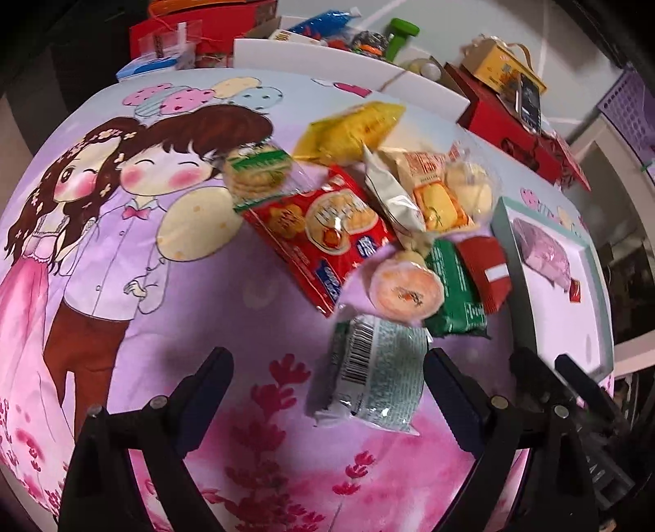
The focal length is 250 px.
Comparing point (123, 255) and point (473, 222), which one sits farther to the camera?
point (473, 222)

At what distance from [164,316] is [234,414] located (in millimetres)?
72

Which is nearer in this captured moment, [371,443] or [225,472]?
[225,472]

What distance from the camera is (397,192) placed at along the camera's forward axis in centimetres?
14.2

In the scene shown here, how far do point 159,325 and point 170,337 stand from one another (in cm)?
1.1

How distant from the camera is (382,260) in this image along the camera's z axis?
0.177 metres

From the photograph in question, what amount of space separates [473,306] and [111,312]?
9.80 inches

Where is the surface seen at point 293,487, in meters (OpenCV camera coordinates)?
(-0.019, 0.121, 0.111)

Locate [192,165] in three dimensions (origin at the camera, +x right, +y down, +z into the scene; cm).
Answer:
(-11.0, -9.6, 16.9)

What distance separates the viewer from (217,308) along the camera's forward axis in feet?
0.461

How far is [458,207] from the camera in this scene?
179 mm

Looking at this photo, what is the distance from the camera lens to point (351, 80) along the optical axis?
11.95 inches

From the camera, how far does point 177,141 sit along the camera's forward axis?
17.5 cm

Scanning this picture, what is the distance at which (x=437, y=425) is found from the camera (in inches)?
5.62

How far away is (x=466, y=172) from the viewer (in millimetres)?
180

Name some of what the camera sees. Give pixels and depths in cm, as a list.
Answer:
- pale green wrapped pack (377, 368): 12.6 cm
- yellow packet (352, 129): 16.8 cm
- green packet (455, 287): 16.0 cm
- red biscuit bag (324, 229): 13.8 cm

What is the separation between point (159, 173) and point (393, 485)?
0.290m

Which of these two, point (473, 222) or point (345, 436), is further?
point (473, 222)
